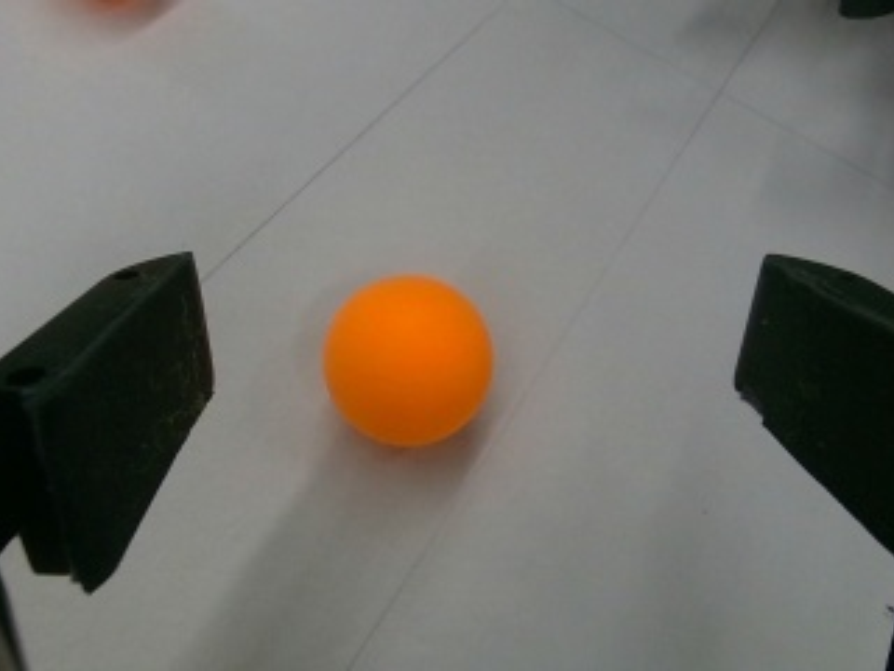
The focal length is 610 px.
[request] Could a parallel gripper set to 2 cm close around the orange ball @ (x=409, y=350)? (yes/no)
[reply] no
